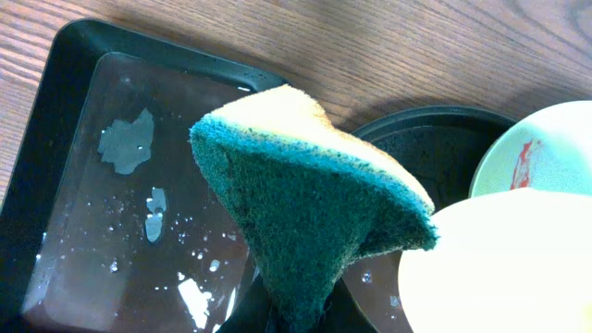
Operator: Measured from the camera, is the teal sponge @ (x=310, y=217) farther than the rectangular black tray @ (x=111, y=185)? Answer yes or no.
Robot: no
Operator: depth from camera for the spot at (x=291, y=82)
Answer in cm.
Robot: 28.0 cm
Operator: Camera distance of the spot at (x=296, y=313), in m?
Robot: 0.071 m
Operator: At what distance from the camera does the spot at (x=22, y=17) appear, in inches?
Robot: 9.9 in
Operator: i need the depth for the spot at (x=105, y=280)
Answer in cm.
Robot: 25.5 cm
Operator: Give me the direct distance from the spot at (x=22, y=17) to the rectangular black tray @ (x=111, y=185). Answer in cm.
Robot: 15.8 cm
